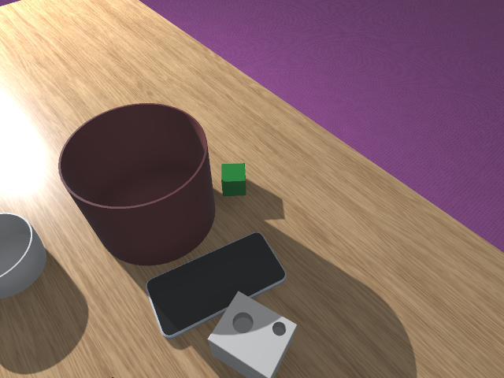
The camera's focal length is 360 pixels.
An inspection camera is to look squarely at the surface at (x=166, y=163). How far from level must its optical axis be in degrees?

0°

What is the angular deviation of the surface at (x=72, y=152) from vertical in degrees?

0°

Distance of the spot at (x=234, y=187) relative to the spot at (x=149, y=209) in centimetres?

15 cm

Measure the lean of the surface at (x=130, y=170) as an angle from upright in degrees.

0°

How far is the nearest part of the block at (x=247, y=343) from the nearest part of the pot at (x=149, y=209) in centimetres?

9 cm

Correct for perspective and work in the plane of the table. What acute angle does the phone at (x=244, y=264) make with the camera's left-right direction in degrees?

28°

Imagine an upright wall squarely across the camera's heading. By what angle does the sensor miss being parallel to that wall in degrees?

52°

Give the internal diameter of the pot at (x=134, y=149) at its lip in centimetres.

15 cm

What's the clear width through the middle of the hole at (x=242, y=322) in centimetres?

2 cm

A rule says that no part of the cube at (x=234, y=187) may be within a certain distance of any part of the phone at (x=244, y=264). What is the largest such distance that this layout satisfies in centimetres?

6 cm

